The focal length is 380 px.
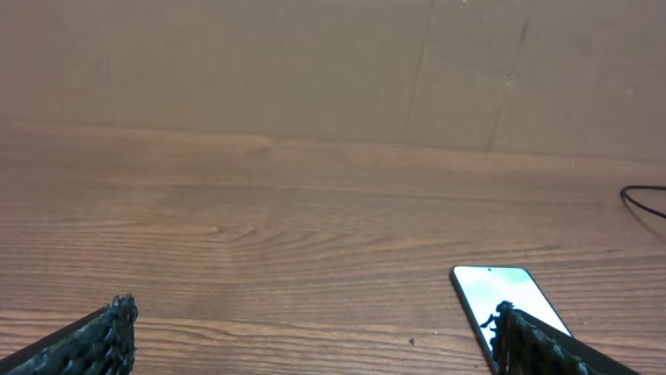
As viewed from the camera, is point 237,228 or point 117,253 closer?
point 117,253

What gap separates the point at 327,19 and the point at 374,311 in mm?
416

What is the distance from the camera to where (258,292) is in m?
0.322

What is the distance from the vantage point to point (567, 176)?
0.582 meters

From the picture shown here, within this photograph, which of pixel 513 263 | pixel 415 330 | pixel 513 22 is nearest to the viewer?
pixel 415 330

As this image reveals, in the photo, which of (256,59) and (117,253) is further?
(256,59)

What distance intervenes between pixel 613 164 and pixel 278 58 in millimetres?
573

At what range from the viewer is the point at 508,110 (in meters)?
0.619

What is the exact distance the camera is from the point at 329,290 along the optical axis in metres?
0.332

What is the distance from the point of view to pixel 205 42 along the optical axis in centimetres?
55.2

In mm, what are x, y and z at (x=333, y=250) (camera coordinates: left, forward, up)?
(0, 380, -64)

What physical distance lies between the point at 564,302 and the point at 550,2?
428 millimetres

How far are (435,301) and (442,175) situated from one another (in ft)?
0.838

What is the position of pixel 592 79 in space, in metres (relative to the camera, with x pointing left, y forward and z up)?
(-0.404, 0.601, 0.168)

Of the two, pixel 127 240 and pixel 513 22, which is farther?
pixel 513 22

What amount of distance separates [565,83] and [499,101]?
0.336 feet

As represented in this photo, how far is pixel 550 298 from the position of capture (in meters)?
0.350

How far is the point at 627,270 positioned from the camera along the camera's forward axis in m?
0.395

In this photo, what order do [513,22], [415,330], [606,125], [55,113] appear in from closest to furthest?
[415,330] → [513,22] → [55,113] → [606,125]

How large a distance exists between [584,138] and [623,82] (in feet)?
0.320

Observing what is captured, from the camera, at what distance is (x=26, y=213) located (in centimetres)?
38.4

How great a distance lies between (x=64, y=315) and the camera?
281mm

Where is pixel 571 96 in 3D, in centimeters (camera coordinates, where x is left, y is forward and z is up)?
(-37.9, 61.2, 14.5)
